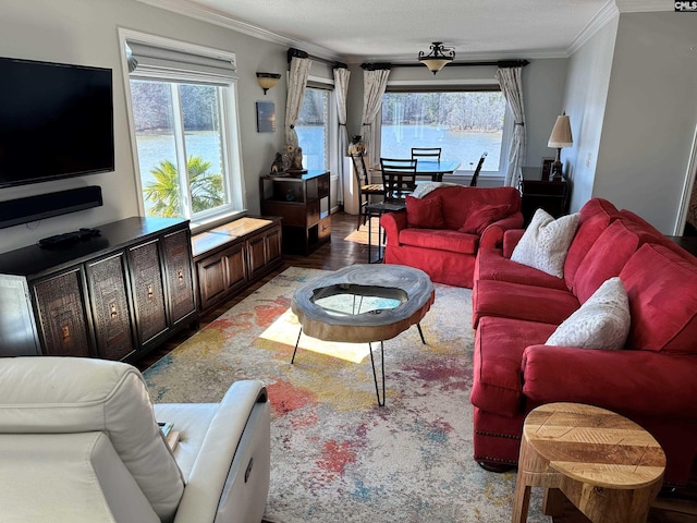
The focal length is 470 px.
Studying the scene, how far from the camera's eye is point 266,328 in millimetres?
3617

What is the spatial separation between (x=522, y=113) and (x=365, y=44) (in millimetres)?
2744

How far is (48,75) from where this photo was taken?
259 centimetres

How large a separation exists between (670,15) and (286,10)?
3.17m

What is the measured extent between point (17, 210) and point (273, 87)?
3.48 meters

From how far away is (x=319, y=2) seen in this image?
3.77 meters

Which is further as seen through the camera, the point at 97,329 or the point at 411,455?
the point at 97,329

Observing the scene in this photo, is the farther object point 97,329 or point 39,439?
point 97,329

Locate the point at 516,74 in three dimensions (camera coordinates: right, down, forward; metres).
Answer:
(2.54, -2.82, 7.05)

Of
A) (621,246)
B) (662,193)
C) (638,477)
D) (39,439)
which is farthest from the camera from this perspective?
(662,193)

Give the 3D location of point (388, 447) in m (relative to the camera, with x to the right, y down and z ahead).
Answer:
(0.20, 0.92, 2.32)

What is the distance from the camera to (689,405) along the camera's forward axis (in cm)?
178

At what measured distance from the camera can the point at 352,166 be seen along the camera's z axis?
7.59m

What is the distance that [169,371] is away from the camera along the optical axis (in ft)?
9.95

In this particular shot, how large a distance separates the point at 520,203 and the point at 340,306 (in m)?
2.67

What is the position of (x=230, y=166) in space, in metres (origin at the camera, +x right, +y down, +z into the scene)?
(-1.24, -1.00, 4.91)

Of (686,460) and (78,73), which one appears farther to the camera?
(78,73)

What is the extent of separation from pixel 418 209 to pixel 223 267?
202 centimetres

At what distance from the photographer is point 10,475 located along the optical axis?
897 millimetres

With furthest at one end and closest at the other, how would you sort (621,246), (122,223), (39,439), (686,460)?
(122,223) → (621,246) → (686,460) → (39,439)

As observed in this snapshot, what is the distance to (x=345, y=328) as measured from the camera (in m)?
2.47

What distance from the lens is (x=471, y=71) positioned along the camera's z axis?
7.32m

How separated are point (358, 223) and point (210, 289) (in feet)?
10.7
